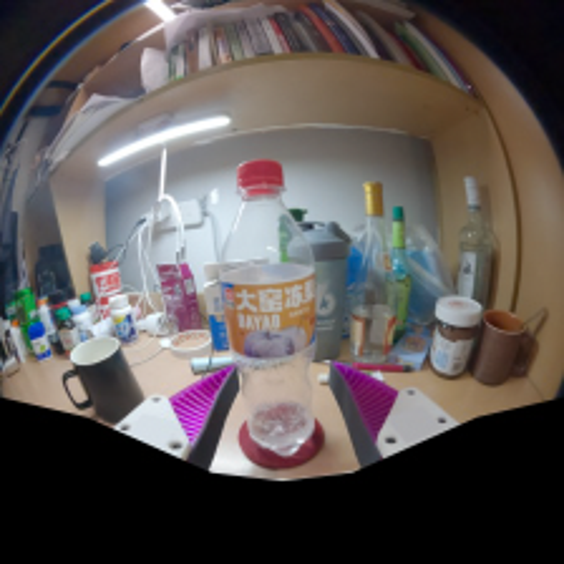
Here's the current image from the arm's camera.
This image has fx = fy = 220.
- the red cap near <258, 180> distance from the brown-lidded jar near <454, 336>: 31cm
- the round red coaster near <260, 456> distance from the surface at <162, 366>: 26cm
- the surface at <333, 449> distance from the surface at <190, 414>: 18cm
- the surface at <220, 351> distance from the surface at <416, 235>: 43cm
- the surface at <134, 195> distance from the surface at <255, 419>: 77cm
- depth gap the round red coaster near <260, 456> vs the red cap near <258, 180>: 5cm
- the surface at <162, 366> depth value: 34cm
